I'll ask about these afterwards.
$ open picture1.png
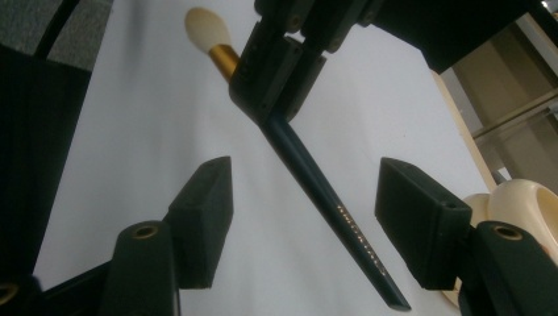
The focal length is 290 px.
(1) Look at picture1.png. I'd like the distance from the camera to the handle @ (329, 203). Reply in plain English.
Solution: The camera is 12.0 centimeters from the handle @ (329, 203).
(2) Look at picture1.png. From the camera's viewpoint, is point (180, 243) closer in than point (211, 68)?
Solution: yes
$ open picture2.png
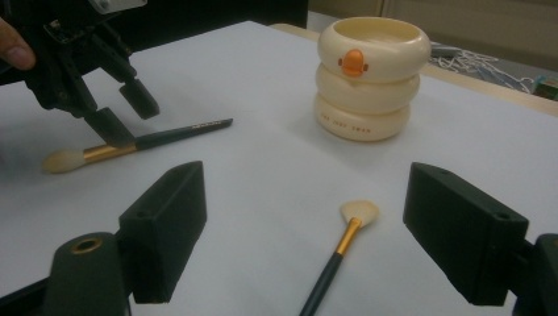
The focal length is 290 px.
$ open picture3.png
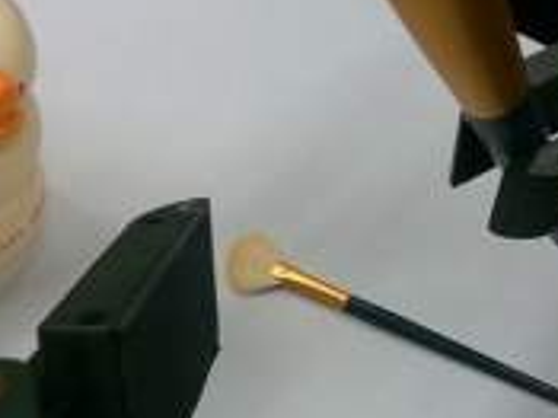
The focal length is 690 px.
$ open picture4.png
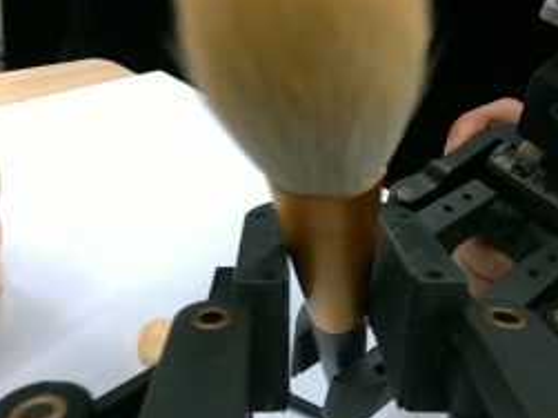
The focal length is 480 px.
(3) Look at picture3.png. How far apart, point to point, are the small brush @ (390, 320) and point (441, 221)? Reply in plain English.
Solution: The distance is about 8.0 centimeters.
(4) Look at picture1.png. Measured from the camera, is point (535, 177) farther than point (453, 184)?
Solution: yes
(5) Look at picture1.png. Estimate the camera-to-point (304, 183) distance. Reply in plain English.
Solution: The camera is 12.3 centimeters from point (304, 183).
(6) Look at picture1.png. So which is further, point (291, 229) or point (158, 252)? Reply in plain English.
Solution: I think point (291, 229).
